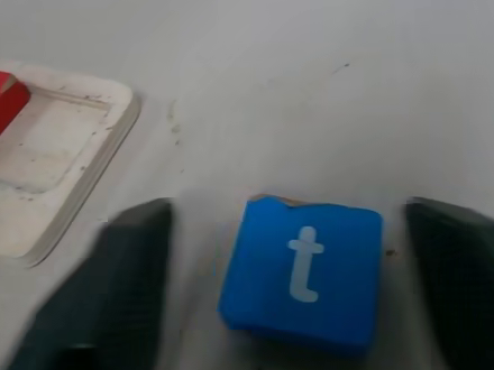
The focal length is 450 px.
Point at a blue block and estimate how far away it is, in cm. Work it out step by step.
Position in the image: (302, 274)
Edge pixels: (231, 263), (377, 285)
Apparent size = sqrt((377 - 231)^2 + (285 - 263)^2) = 148 px
Real size ≈ 3.0 cm
Distance from the camera = focal length * real size / apparent size = 450 * 3.0 / 148 = 9.1 cm
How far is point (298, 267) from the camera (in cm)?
9.1
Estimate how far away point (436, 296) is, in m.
0.089
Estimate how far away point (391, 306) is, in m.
0.094
